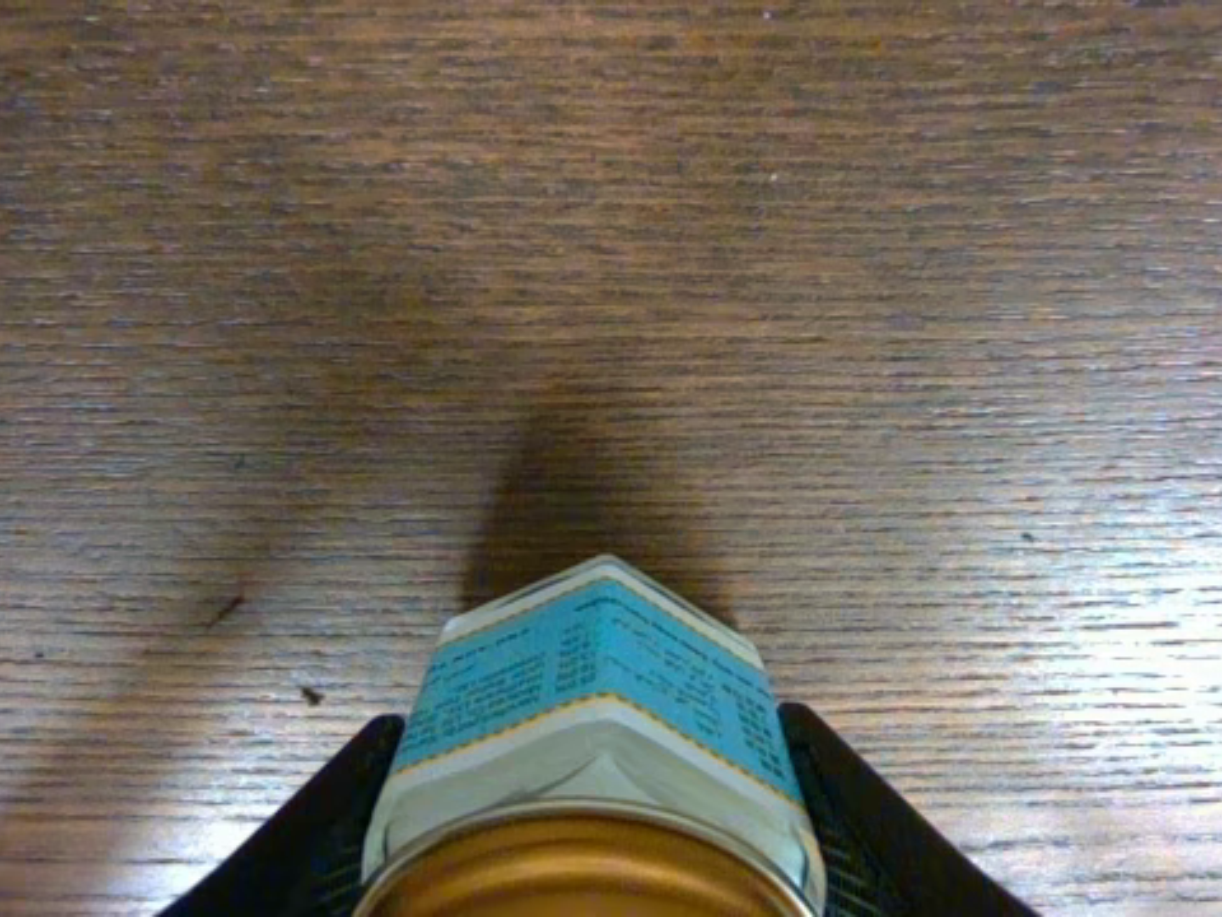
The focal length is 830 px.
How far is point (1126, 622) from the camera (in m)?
0.103
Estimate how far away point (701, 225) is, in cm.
9.0
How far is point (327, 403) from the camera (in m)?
0.099
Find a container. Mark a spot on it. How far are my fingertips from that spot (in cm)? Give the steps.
Where the fingertips would meet: at (589, 752), depth ≈ 9.5 cm
Container: at (591, 788), depth ≈ 6.8 cm
Forward = object depth − fingertip depth = 6.8 − 9.5 = -2.7 cm
Right of the fingertips ≈ 0.1 cm
Down from the fingertips ≈ -0.7 cm
Straight-line distance = √(forward² + right² + down²) = √((-2.7)² + 0.1² + (-0.7)²) = 2.8 cm
